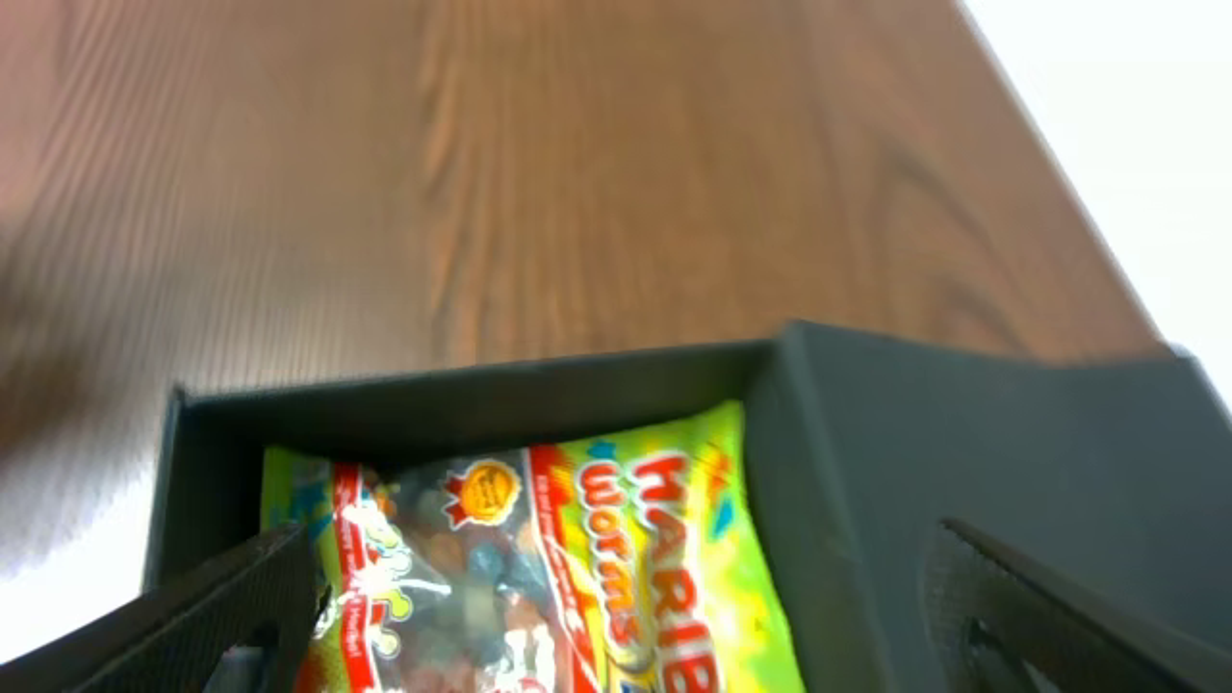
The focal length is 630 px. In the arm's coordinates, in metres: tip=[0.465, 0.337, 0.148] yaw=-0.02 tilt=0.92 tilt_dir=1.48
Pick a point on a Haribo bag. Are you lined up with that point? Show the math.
Haribo bag: at (545, 568)
Spot straight below the gripper: (574, 628)
Error right in the image ≈ -0.010 m
Error up in the image ≈ 0.019 m
Image right, in the arm's axes = (cos(yaw), sin(yaw)) = (cos(-0.02), sin(-0.02)) = (1.000, -0.020)
Image up, in the arm's axes = (-sin(yaw), cos(yaw)) = (0.020, 1.000)
Move = error right × image right + error up × image up = -0.010 × (1.000, -0.020) + 0.019 × (0.020, 1.000) = (-0.010, 0.019) m
Goal = tip + move = (0.465, 0.337) + (-0.010, 0.019) = (0.455, 0.356) m
Distance to move = √((-0.010)² + 0.019²) = 0.021 m
Lined up (within 0.02 m)? 0.021 ≥ 0.02, so no
